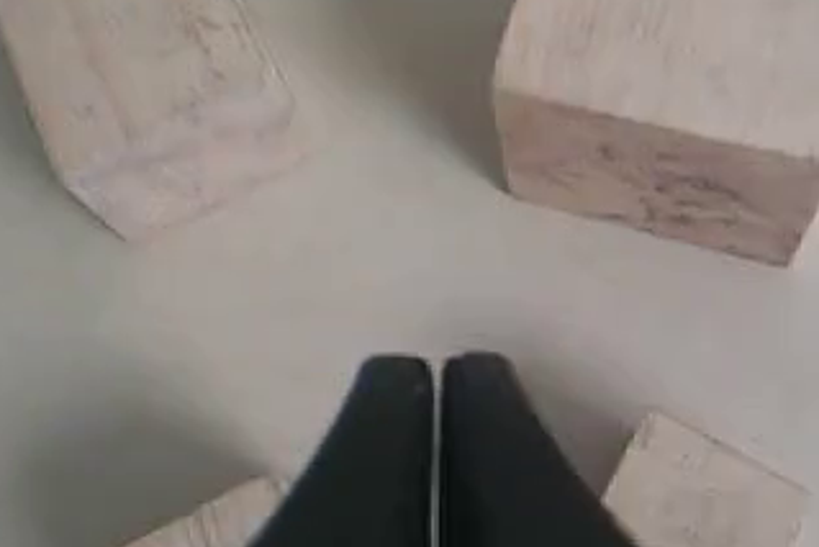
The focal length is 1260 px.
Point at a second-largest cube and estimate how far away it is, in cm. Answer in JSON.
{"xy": [147, 70], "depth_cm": 30.6}
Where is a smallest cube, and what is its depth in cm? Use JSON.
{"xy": [715, 522], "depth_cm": 27.5}
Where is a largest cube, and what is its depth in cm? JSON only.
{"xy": [702, 29], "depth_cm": 27.7}
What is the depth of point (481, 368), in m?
0.112
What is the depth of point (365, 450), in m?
0.096
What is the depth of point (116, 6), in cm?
31.5
